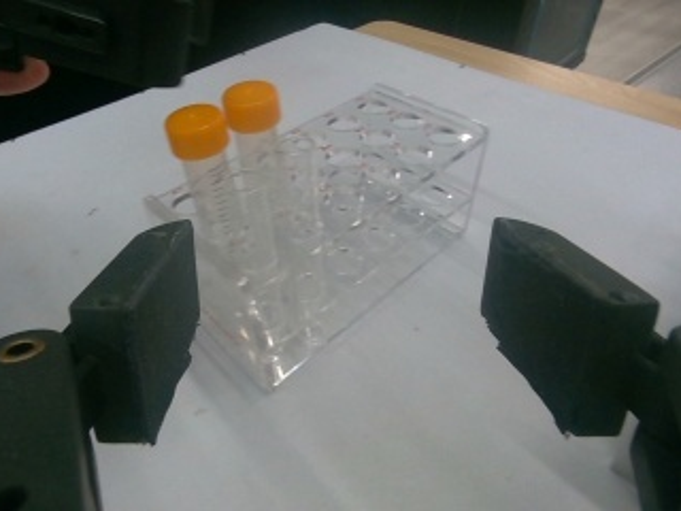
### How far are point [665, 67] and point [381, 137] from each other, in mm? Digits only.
2390

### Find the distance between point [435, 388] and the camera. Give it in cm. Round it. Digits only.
22

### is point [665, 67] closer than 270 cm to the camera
Yes.

